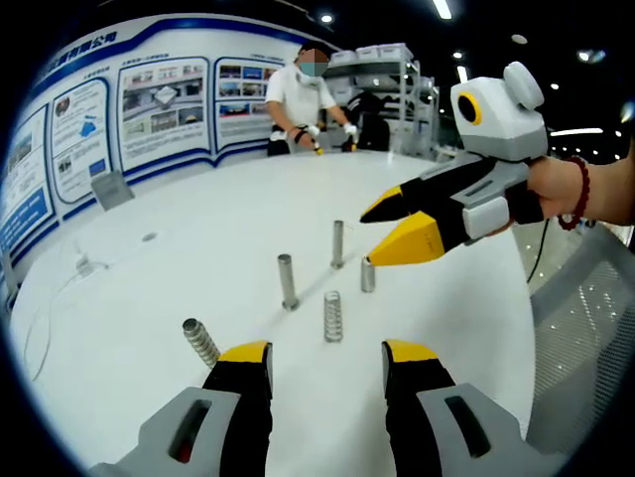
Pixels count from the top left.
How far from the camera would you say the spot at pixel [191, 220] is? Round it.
Maybe 15 in.
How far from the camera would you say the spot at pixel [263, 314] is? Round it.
Maybe 7 in.
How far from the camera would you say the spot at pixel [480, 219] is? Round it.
Maybe 4 in.
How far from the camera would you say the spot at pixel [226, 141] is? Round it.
Maybe 76 in.
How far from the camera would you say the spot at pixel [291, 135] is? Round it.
Maybe 45 in.
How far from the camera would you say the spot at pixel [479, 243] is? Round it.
Maybe 12 in.
